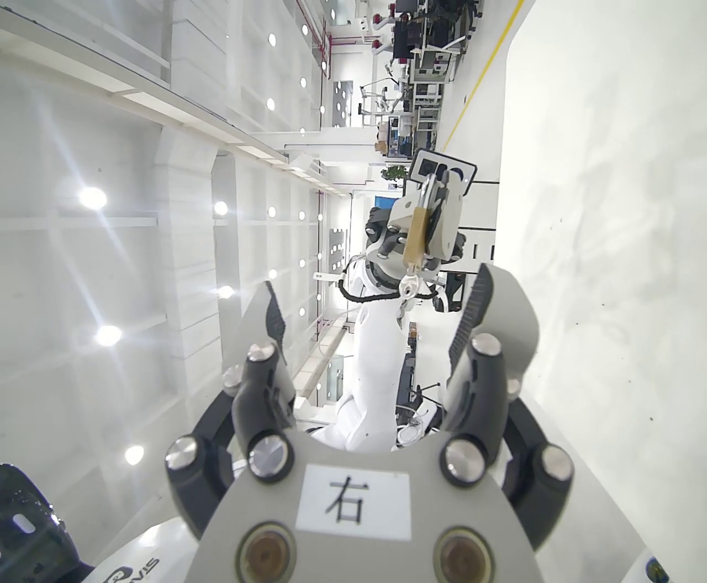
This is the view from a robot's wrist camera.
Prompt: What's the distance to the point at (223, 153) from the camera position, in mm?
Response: 4019

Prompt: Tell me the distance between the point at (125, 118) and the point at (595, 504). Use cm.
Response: 417.7

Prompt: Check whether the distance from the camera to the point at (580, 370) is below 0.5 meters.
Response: Yes.

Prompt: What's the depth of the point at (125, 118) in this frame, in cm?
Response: 264.6

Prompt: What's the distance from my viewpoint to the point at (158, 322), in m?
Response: 3.132

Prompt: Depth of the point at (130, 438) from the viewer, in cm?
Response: 277.2

